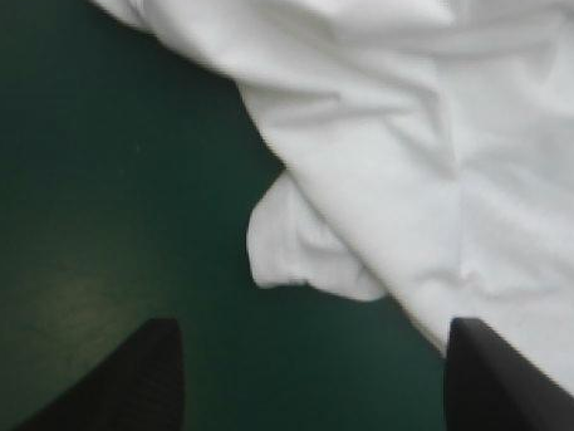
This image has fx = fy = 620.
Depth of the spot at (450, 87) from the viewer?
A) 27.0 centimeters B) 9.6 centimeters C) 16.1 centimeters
A)
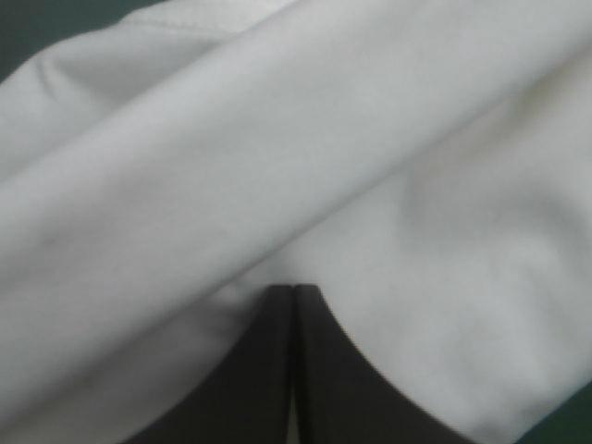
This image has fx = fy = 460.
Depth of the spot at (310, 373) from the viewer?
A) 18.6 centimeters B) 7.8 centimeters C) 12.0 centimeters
B)
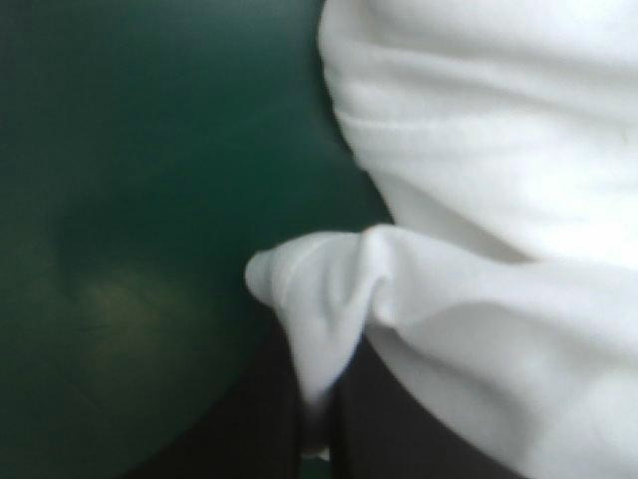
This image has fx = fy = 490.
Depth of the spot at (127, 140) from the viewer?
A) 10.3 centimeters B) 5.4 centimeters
A)
